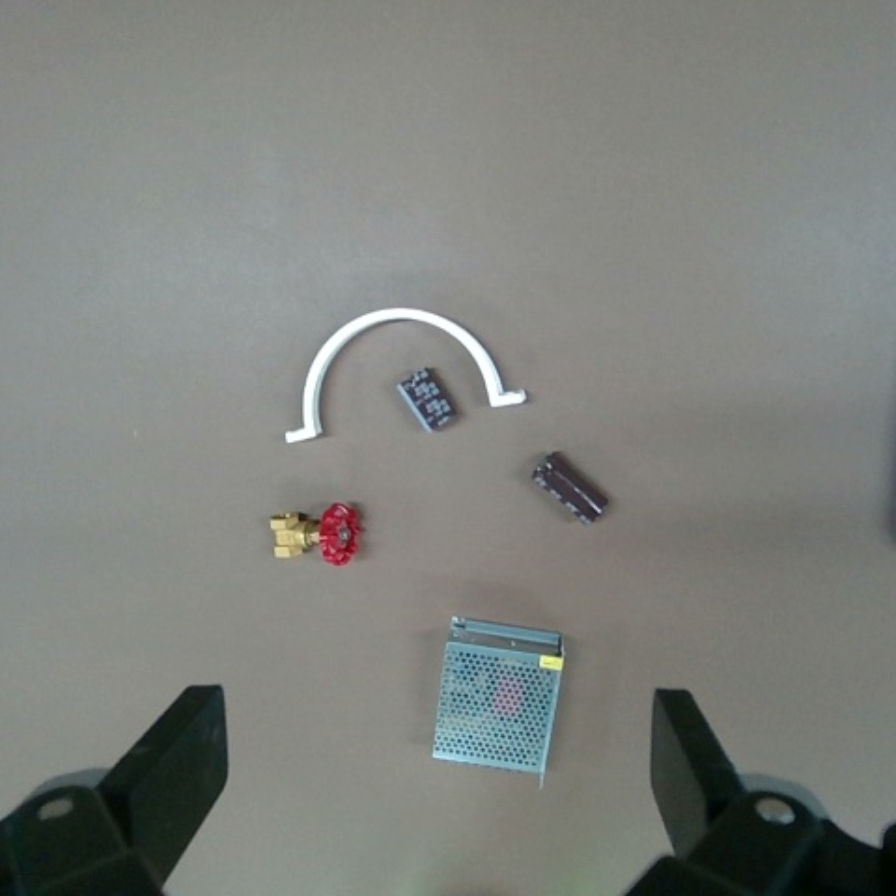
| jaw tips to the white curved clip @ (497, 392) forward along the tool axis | 42.5 cm |
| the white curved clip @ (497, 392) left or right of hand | right |
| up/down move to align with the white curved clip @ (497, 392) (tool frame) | up: 7.6 cm |
